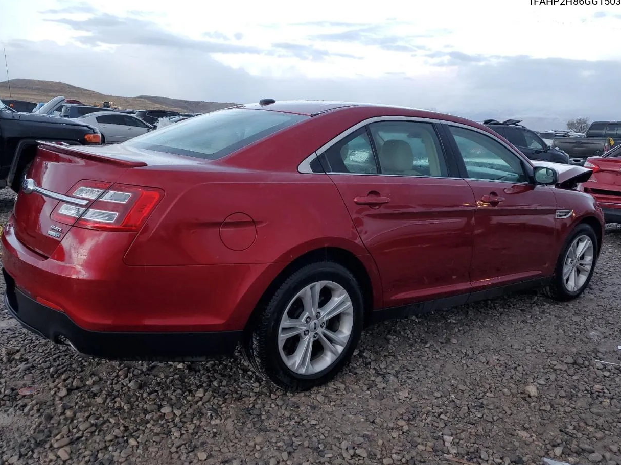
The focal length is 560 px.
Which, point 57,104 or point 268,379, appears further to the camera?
point 57,104

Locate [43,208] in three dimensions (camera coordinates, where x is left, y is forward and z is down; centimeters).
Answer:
(128, 272, -12)

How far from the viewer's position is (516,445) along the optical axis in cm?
268

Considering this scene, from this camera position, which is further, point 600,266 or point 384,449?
point 600,266

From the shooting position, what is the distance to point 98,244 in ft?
7.94

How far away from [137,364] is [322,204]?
4.76 feet

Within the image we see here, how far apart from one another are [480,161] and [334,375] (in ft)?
6.20

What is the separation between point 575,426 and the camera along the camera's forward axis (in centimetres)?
287

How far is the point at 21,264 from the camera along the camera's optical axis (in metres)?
2.72

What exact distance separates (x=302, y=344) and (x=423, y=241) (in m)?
1.00

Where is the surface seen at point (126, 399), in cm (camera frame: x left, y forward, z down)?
(95, 291, 86)

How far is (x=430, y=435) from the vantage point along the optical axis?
2740 millimetres

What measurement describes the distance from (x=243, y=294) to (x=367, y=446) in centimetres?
92

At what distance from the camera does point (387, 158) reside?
3.39 meters

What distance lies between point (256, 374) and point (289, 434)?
0.60 meters

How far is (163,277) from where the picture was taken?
98.0 inches

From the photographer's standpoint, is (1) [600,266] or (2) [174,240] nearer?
(2) [174,240]

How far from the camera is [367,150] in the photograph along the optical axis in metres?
3.31

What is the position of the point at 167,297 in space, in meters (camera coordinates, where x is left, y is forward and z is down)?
(0.64, 2.52, 0.29)

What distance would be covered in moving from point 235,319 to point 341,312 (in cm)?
68

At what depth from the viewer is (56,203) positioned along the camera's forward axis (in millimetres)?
2642

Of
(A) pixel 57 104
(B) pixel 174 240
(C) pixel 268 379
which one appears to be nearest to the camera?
(B) pixel 174 240

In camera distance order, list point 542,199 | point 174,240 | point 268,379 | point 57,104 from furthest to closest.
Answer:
1. point 57,104
2. point 542,199
3. point 268,379
4. point 174,240
